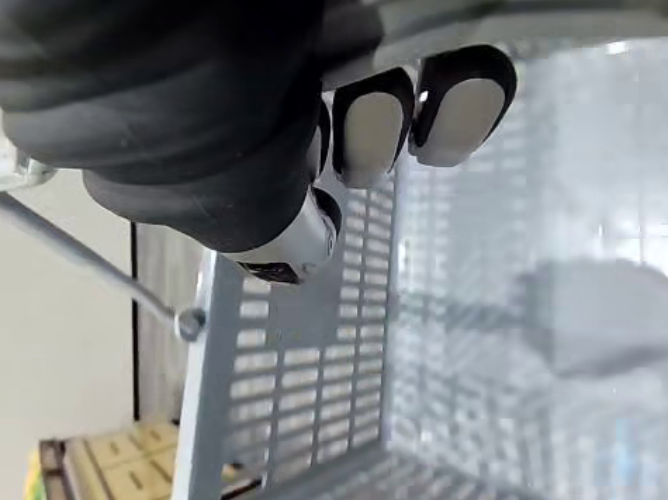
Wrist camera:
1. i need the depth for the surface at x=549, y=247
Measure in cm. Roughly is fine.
30
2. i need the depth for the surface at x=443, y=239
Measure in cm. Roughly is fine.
33
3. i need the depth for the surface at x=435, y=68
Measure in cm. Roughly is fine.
9
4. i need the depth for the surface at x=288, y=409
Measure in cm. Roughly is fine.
27
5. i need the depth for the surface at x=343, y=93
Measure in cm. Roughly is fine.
9
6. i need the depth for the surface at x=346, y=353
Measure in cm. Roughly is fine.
32
